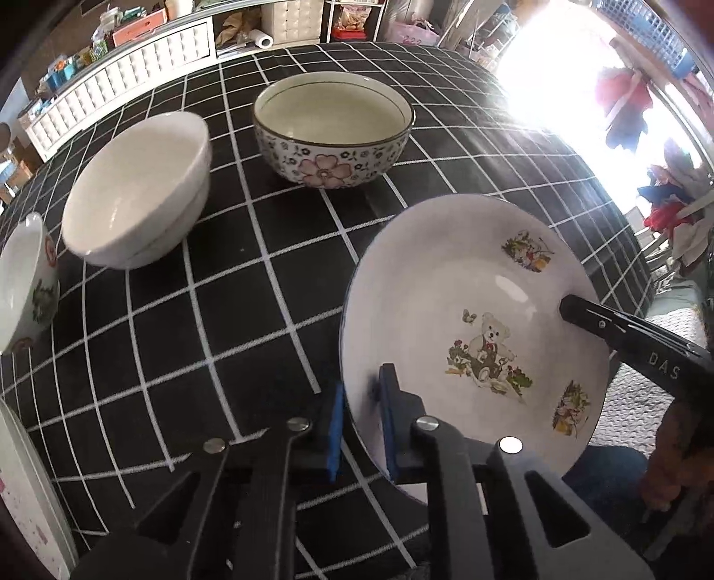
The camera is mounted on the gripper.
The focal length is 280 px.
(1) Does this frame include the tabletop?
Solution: yep
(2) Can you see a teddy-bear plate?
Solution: yep
